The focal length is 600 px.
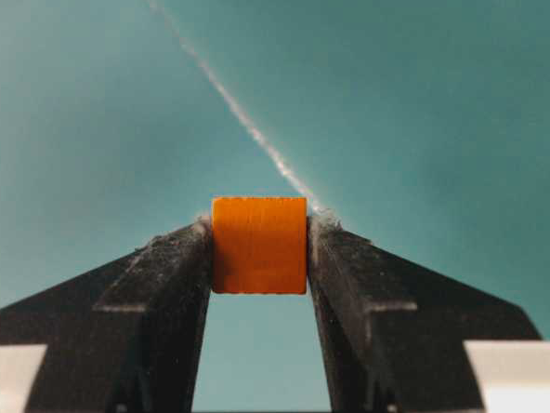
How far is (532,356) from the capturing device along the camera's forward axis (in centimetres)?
7.8

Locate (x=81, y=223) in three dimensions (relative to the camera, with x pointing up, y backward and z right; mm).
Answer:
(-10, -332, -107)

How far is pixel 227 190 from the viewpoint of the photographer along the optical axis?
1.111 feet

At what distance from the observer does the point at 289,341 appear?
1.057ft

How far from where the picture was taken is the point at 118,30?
1.173 ft

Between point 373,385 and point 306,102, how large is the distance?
0.250m

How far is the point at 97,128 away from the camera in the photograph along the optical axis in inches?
13.56

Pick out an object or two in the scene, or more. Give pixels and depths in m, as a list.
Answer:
- small orange cube block (259, 244): 0.148 m

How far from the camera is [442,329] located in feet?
0.269

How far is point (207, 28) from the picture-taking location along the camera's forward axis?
1.153ft

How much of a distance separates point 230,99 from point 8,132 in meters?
0.127

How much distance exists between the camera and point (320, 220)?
14.6cm

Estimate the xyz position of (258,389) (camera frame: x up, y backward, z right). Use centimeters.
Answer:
(-9.6, -31.7, -0.9)

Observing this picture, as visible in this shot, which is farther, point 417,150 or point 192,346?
point 417,150

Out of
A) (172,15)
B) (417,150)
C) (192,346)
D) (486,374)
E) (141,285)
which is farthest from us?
(172,15)

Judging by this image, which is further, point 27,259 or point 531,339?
point 27,259

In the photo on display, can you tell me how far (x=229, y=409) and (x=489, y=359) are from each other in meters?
0.257

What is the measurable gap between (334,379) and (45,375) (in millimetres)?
63
